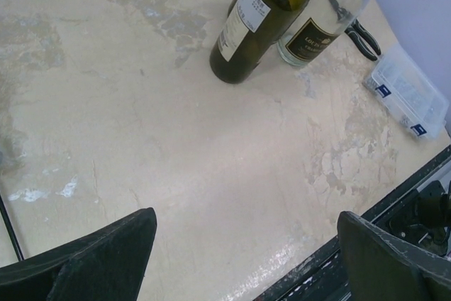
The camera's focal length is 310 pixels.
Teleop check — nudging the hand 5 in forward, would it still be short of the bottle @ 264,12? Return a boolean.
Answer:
true
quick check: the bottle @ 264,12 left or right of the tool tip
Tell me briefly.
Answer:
Pretty sure it's right.
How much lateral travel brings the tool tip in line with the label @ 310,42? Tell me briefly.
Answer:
Estimate: 3.6 in right.
